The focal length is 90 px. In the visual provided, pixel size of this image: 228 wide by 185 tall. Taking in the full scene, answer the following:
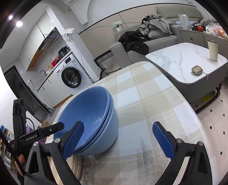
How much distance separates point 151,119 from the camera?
206 millimetres

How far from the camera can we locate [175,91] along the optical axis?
0.226 metres

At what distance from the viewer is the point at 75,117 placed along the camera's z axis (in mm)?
247

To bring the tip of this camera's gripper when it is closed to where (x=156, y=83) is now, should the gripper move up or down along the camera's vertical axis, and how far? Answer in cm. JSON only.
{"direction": "up", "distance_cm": 9.0}

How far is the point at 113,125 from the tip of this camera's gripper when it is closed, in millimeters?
43

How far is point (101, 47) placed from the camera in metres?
1.928

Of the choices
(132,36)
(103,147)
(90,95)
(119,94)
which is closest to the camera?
(103,147)

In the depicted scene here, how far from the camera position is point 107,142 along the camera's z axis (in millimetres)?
162

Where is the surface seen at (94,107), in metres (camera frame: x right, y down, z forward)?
(-0.066, 0.025, 0.243)

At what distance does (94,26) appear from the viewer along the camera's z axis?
60.78 inches

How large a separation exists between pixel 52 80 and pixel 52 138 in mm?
2081

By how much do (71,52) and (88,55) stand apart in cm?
41.5

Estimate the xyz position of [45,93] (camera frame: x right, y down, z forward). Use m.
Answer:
(-2.300, -0.160, 2.058)

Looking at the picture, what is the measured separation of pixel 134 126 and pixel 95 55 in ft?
7.542

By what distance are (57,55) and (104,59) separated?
4.803 feet

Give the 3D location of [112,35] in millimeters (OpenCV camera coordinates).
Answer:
(-118, -1556, 1733)

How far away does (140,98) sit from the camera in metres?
0.278

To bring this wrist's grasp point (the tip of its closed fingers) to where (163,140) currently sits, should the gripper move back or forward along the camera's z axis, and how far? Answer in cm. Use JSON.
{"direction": "back", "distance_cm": 5.3}

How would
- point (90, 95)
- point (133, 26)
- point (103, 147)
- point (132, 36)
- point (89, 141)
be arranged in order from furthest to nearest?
1. point (133, 26)
2. point (132, 36)
3. point (90, 95)
4. point (103, 147)
5. point (89, 141)

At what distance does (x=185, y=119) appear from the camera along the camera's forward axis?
6.13 inches

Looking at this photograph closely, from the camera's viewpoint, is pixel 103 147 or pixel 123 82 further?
pixel 123 82

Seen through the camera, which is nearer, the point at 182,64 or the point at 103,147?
the point at 103,147

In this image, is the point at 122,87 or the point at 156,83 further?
the point at 122,87

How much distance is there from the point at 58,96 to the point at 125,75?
249.5 centimetres

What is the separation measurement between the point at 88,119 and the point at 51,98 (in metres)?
2.831

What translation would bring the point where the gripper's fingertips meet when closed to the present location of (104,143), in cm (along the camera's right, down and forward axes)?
(-2.6, 5.0, 2.2)

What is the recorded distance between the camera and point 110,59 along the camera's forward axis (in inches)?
84.08
